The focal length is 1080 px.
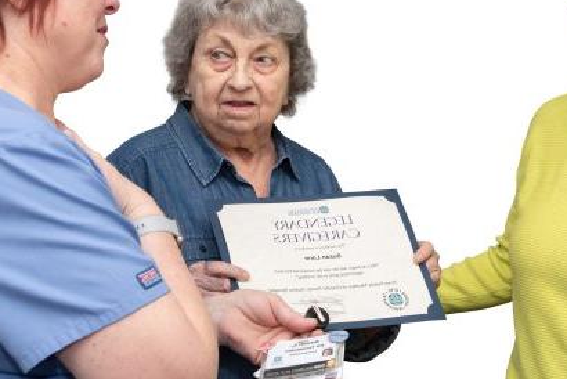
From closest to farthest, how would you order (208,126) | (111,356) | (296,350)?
(111,356), (296,350), (208,126)

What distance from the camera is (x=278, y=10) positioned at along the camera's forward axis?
9.86 ft

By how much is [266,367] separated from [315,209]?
58cm

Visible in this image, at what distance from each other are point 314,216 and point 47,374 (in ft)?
3.51

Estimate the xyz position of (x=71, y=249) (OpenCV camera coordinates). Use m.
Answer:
(-0.37, 0.10, 1.90)

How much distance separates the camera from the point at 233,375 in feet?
9.49

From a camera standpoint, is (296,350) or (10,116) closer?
(10,116)

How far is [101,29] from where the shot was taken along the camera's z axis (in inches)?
85.5

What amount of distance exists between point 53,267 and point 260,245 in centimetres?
100

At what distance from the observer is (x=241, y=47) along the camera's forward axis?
2.97m

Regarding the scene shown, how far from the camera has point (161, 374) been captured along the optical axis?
1.90 meters

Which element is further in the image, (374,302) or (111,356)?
(374,302)

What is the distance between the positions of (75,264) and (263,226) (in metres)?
1.02

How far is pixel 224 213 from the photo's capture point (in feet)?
9.42

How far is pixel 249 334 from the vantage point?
2653 millimetres

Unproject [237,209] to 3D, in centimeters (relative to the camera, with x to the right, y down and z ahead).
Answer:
(-12, 5, 289)

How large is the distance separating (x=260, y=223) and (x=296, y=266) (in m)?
0.15

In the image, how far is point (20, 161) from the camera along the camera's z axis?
1893 millimetres

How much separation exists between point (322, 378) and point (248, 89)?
84 cm

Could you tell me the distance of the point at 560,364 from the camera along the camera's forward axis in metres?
2.79

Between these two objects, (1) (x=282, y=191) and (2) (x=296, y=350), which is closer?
(2) (x=296, y=350)

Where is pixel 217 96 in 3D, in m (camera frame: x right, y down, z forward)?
(-0.18, -0.26, 2.97)

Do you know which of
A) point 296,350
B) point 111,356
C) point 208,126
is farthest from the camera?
point 208,126
